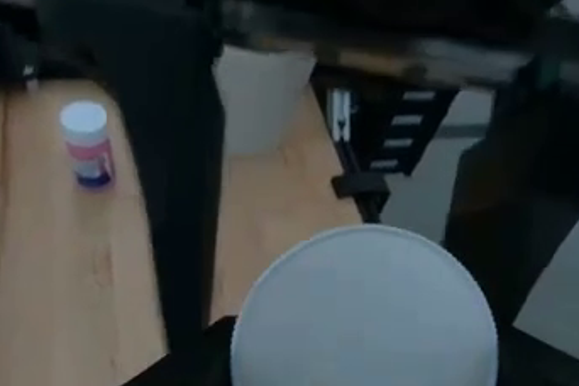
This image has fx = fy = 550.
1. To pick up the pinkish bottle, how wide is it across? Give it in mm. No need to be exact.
35
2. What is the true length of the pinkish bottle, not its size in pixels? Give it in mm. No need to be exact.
81
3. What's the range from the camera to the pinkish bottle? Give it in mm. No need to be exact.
470
